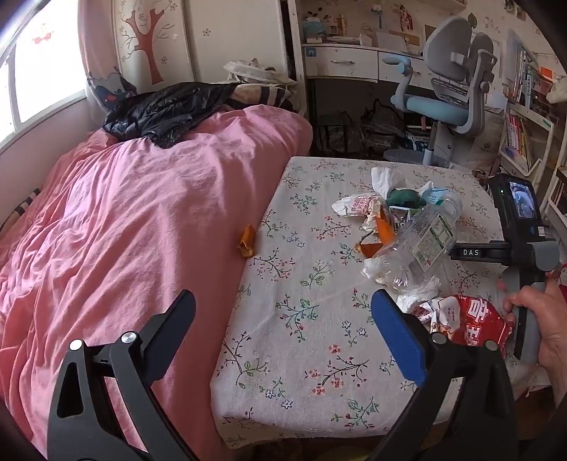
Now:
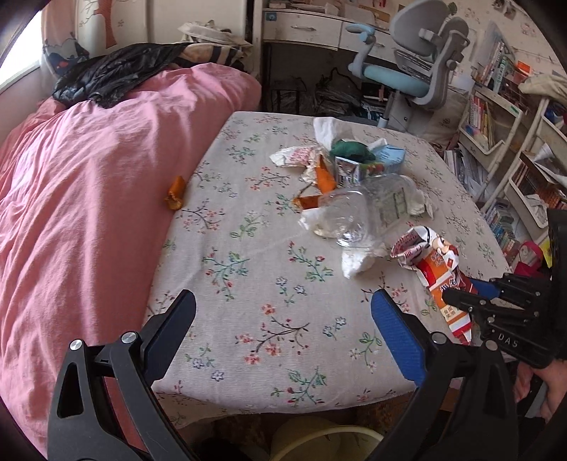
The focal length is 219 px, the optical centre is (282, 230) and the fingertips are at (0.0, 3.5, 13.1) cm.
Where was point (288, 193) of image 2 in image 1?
[350, 243]
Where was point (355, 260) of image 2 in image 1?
[409, 305]
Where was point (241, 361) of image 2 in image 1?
[308, 392]
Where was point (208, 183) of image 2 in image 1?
[276, 233]
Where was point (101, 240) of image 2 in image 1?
[179, 285]
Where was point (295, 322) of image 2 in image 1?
[356, 359]
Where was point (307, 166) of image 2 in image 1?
[367, 215]
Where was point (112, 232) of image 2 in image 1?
[189, 277]
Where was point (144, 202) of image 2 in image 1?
[218, 250]
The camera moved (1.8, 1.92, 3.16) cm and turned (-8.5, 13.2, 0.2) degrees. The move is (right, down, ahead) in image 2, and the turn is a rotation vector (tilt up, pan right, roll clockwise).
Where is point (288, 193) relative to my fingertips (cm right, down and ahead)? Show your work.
Match in image 1: (350, 243)
Lens distortion: small
Corrected for the turn = (350, 243) rotated by (8.5, -13.2, -0.2) degrees = (297, 210)
Disparity in y = 210 - 193 = 17 px
Pixels from centre = 210 - 230 = -20 px
Depth = (focal length × move down - pixels from centre × move ahead) / disparity = (219 × 1.92 - (-20) × 3.16) / 17 = (420.48 - (-63.2)) / 17 = 483.68 / 17 = 28.5 cm
Right of the camera = (x - centre x) × depth / focal length = (288 - 282) × 28.5 / 219 = 0.8 cm
Down from the camera = (y - centre y) × depth / focal length = (193 - 230) × 28.5 / 219 = -4.8 cm
Offset = (right, down, depth) - fingertips = (0.8, -4.8, 28.5) - (0.0, 3.5, 13.1) = (0.8, -8.3, 15.4) cm
Between the fingers? no
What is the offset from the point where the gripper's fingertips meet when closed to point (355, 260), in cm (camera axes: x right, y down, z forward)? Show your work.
Match in image 1: (409, 305)
Lens distortion: too large to triangulate
Estimated depth ≈ 19.5 cm
Right of the camera ≈ 6.9 cm
Down from the camera ≈ 2.8 cm
Offset = (right, down, depth) - fingertips = (6.9, 2.8, 19.5) - (0.0, 3.5, 13.1) = (6.9, -0.7, 6.4) cm
Between the fingers? no
